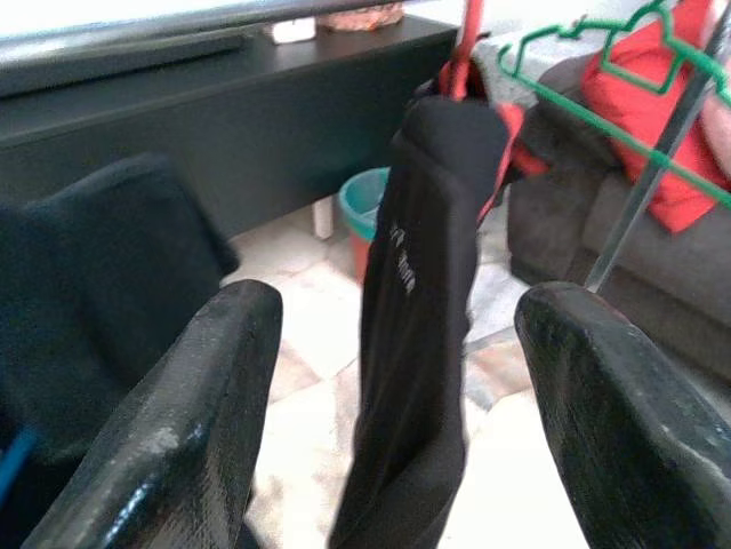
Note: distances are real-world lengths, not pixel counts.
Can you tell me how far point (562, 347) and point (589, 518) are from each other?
27mm

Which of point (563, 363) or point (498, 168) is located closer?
point (563, 363)

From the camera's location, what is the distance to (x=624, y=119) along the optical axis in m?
0.778

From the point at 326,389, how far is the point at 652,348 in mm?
902

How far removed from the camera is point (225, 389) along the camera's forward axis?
63mm

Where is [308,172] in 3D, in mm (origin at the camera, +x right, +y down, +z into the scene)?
(-135, -219, 997)

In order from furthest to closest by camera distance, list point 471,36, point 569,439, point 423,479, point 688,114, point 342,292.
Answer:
point 342,292 > point 688,114 > point 471,36 > point 423,479 > point 569,439

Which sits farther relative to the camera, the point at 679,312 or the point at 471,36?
the point at 679,312

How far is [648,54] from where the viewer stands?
0.728 m

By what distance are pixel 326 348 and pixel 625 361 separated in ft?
3.139

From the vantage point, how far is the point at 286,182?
0.975 meters

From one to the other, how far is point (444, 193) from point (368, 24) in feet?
3.177

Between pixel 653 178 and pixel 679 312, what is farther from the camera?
pixel 679 312

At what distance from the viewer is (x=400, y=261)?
27.7cm

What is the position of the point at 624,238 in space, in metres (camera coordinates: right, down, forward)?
(0.346, -0.047, 0.625)

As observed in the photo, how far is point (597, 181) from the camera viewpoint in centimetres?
88.9

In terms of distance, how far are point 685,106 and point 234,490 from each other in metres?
0.613

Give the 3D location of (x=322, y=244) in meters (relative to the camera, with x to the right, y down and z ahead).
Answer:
(-0.131, -0.078, 1.250)

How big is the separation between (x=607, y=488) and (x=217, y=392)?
0.057m

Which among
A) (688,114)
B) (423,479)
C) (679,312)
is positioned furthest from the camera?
(679,312)

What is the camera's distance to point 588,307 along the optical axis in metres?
0.081

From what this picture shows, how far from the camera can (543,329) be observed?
0.089 metres

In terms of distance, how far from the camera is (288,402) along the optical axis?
2.989 ft
